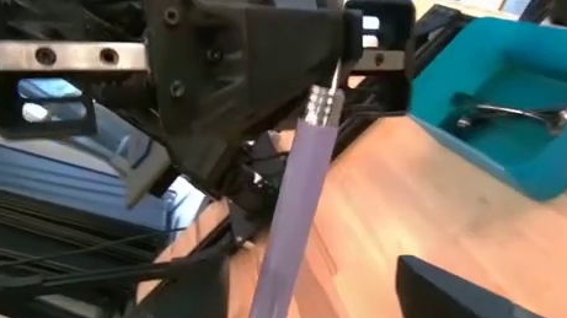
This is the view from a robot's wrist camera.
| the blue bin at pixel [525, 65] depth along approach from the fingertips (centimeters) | 34.0 |
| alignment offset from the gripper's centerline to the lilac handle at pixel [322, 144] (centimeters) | right by 0.1, then up by 2.7 |
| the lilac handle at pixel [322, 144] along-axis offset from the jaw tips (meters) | 0.033 |
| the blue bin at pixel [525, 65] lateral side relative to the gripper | right |
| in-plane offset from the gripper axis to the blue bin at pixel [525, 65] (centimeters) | right by 23.9, then up by 4.4 |
